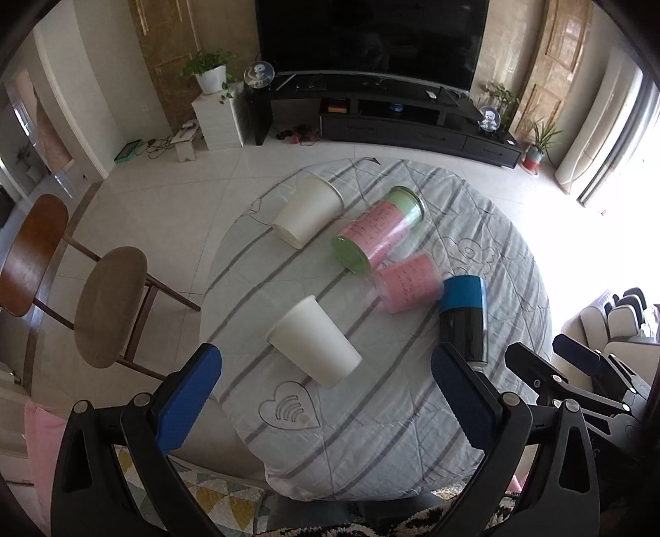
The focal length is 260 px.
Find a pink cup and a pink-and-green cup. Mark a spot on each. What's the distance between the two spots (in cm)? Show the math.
Pink cup: at (408, 283), depth ~ 28.0 cm
Pink-and-green cup: at (378, 231), depth ~ 30.2 cm
Offset across the image ~ 6.9 cm
Depth offset = 30.2 - 28.0 = 2.2 cm
Total distance = sqrt(offset across the image**2 + depth offset**2) = sqrt(6.9**2 + 2.2**2) = 7.2 cm
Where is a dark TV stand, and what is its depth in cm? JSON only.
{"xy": [392, 116], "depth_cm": 140.2}
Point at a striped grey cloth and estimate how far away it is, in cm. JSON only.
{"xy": [413, 413], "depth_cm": 25.4}
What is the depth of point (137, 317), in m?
0.715
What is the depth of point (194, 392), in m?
0.081
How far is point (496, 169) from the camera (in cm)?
153.3
